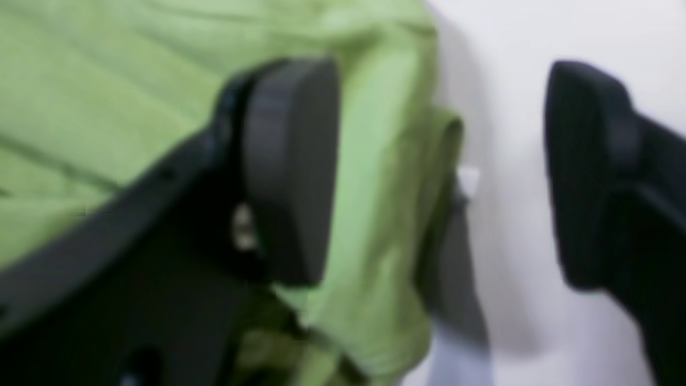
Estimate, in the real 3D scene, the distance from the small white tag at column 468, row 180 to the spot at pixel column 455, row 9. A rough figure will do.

6 centimeters

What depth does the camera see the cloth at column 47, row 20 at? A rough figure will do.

19 centimeters

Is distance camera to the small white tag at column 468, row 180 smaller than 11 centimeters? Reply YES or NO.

NO

